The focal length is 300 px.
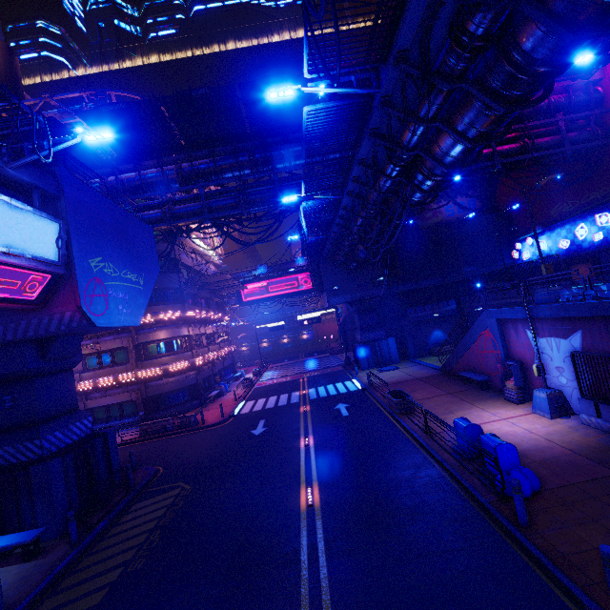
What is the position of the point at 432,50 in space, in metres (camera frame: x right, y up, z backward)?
(3.30, 6.59, -7.91)

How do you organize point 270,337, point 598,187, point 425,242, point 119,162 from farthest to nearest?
point 270,337
point 425,242
point 598,187
point 119,162

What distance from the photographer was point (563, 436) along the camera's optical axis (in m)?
11.2

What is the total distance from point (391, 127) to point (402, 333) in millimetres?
25259

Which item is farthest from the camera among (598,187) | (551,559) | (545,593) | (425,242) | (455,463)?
(425,242)

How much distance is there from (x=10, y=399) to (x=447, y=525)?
16192 millimetres

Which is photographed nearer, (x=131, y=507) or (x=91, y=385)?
(x=131, y=507)

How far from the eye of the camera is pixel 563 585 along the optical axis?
19.5 feet

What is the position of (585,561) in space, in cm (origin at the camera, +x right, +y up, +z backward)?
(575, -526, -625)

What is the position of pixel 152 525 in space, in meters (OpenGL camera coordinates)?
(-5.55, -8.00, -11.06)

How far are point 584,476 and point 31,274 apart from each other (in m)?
18.1

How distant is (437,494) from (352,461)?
3934mm

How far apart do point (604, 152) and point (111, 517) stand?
119 feet

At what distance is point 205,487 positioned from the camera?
1316cm

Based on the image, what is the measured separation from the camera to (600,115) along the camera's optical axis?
21.8 metres

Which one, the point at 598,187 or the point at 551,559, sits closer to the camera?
the point at 551,559

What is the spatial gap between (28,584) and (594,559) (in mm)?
14602

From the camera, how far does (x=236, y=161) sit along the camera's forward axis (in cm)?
2048

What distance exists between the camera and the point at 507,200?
3212cm

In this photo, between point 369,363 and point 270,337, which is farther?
point 270,337

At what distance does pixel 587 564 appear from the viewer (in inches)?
243

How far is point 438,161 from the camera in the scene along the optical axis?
10.7 meters

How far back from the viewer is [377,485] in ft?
35.3
